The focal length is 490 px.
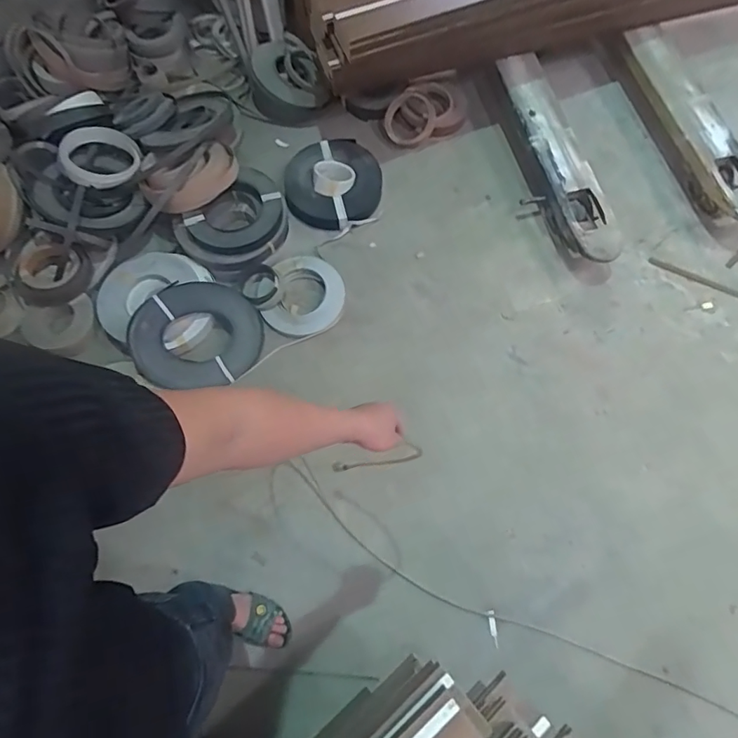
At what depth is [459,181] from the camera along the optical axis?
182.1 cm

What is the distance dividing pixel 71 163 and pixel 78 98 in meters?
0.229

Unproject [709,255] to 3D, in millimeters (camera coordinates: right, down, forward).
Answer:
(1201, -402, 1734)

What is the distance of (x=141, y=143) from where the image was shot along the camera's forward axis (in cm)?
180.6

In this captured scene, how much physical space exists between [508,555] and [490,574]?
7.7 centimetres

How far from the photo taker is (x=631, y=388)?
1.577 meters

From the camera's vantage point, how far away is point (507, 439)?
5.074 ft

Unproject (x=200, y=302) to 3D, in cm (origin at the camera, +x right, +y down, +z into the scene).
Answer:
(-54.0, -21.2, 157.5)

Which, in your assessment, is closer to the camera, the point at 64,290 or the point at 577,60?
the point at 64,290

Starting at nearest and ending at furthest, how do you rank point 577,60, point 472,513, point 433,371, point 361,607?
point 361,607, point 472,513, point 433,371, point 577,60

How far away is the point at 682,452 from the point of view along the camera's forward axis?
4.931ft

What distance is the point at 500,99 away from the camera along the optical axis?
1862 mm

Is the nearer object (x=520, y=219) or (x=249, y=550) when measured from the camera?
(x=249, y=550)

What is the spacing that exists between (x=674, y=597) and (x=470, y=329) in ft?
3.140

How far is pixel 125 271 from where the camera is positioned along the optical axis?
1643 millimetres

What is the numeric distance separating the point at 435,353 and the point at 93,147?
1479 mm

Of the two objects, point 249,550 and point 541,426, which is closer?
point 249,550

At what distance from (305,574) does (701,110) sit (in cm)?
207.1

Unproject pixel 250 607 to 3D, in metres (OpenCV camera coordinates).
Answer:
(-0.315, 0.631, 1.303)

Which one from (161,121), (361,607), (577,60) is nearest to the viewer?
(361,607)

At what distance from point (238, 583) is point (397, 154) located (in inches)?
62.54

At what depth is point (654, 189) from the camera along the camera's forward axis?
71.82 inches

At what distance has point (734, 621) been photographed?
1.328 m
